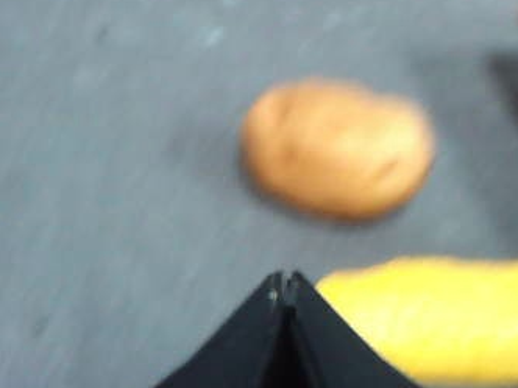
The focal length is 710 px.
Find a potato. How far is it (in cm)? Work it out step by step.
Position in the image: (336, 148)
Opposite edges: (240, 126), (427, 172)
Span in the image = sqrt((427 - 240)^2 + (172 - 126)^2) = 193 px
Real span ≈ 9.2 cm
Depth = focal length * real span / span in the image = 710 * 9.2 / 193 = 33.8 cm
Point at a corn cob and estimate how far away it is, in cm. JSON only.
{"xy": [486, 320], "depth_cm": 26.2}
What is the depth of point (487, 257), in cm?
35.0
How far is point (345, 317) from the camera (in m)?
0.257
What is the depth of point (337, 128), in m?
0.325
